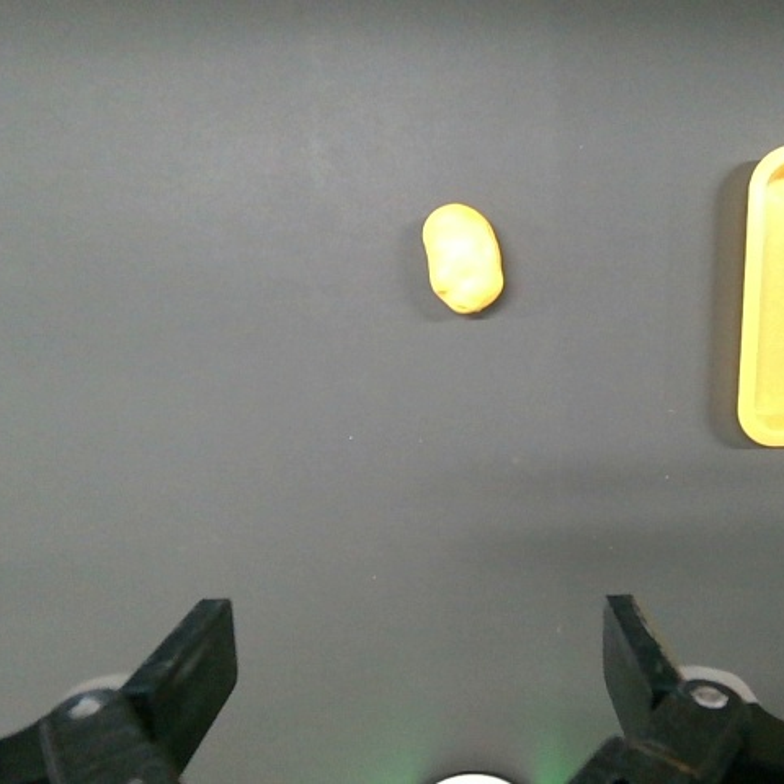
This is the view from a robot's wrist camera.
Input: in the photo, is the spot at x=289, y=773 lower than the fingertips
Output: Yes.
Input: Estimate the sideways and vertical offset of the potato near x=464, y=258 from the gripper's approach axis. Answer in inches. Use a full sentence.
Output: The sideways and vertical offset from the gripper's axis to the potato near x=464, y=258 is 0.5 inches right and 5.8 inches up.
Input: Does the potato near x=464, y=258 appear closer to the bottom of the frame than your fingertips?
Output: No.
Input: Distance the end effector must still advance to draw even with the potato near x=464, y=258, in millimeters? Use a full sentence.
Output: The approach-axis offset between the TCP and the potato near x=464, y=258 is 380 millimeters.
